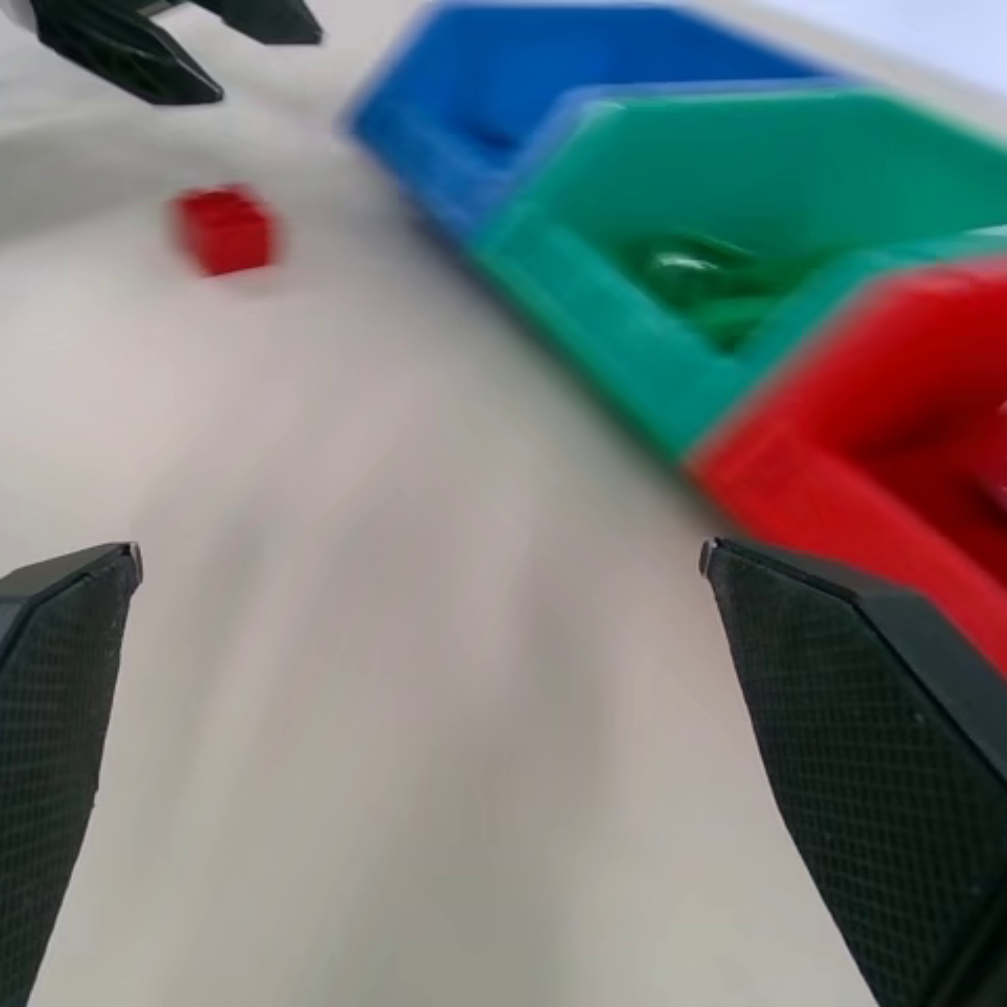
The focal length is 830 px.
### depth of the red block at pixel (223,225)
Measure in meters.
0.305 m

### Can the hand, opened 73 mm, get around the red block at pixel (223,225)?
Yes

